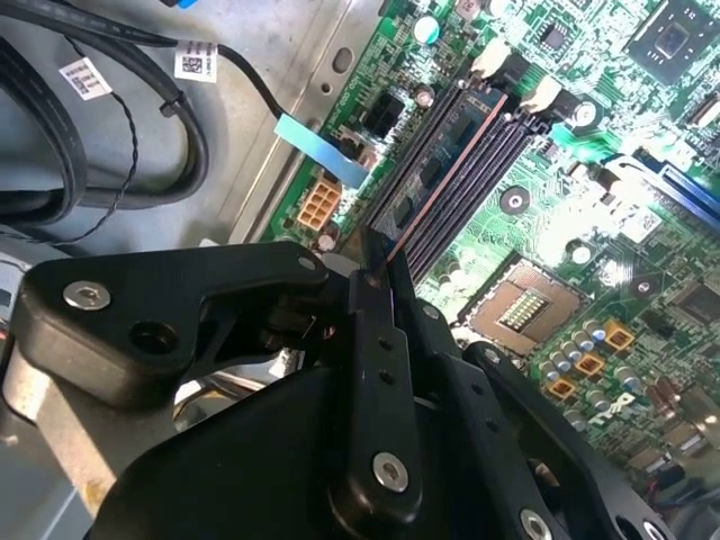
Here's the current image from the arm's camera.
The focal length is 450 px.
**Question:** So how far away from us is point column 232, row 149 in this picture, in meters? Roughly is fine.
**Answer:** 0.18 m

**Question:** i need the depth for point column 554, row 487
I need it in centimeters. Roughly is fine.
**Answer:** 9 cm

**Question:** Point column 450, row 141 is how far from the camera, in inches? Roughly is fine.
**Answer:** 6 in

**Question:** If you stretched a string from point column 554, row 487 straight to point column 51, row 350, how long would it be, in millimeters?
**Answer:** 91 mm

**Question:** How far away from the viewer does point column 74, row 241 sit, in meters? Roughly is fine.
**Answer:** 0.20 m

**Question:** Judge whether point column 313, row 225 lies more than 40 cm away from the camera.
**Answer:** No

